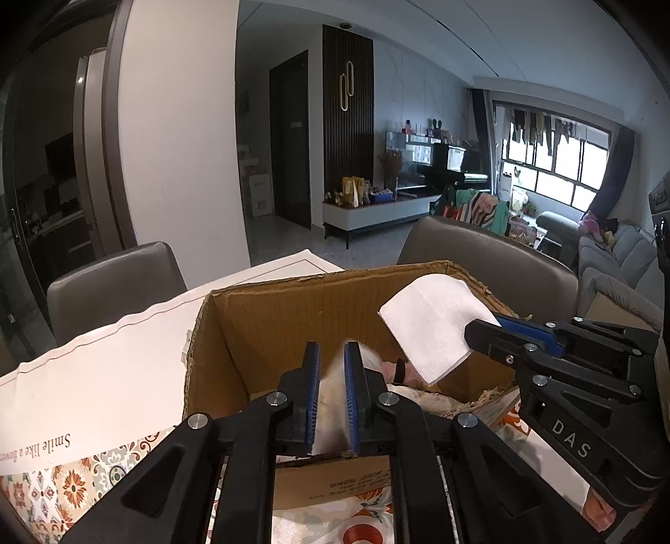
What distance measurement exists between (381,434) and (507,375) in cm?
16.6

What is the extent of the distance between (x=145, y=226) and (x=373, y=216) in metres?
1.969

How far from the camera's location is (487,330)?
121mm

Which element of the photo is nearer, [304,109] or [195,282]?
[195,282]

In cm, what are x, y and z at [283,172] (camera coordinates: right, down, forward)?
(-60.8, -141.0, 298.4)

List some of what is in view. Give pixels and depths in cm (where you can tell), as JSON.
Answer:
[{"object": "open cardboard box", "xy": [268, 317], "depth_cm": 21.6}, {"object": "folded white cloth", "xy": [431, 327], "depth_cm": 15.4}, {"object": "table", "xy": [112, 376]}, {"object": "floral patterned cover", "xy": [63, 485]}]

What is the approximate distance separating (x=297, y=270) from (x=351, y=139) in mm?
2281

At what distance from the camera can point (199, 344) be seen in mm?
148

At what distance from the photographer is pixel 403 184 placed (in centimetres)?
288.8

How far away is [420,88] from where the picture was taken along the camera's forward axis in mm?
2484

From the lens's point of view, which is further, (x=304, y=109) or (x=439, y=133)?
(x=439, y=133)

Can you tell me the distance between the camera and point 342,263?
7.059ft

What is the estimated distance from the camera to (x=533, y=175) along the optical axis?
357.5 cm

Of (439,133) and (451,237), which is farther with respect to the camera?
(439,133)

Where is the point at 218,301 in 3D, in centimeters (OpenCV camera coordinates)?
(-9.3, 1.4, 19.6)

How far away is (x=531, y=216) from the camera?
150.09 inches

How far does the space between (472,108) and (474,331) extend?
497.6 centimetres

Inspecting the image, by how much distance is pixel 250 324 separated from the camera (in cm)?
21.5
